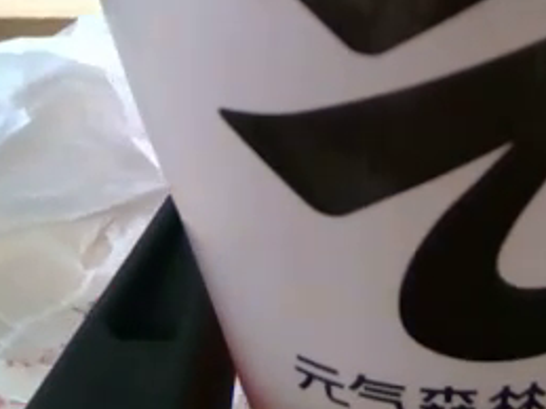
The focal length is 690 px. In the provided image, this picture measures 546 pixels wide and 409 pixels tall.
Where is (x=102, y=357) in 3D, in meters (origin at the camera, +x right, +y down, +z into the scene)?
(-0.019, 0.017, 0.083)

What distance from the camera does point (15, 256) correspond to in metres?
0.502

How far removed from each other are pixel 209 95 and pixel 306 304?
23 mm

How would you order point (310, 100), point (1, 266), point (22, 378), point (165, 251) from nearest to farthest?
point (310, 100)
point (165, 251)
point (22, 378)
point (1, 266)

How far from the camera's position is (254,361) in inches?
3.23

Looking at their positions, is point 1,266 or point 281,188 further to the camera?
point 1,266

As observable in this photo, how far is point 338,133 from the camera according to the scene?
54 millimetres

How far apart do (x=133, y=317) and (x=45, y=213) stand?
436 mm

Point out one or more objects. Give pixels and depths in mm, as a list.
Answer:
- bottle (488,95): 49 mm

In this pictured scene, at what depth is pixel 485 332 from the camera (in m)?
0.064

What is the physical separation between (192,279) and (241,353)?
0.045ft

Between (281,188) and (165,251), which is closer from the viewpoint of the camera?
(281,188)

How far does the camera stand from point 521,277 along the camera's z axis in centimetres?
5.9

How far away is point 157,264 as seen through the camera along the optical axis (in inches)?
3.80

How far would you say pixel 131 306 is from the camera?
90 mm

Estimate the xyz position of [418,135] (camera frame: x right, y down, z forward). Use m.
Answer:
(0.011, -0.005, 0.052)

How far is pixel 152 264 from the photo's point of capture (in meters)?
0.096

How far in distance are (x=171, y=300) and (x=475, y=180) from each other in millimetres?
50
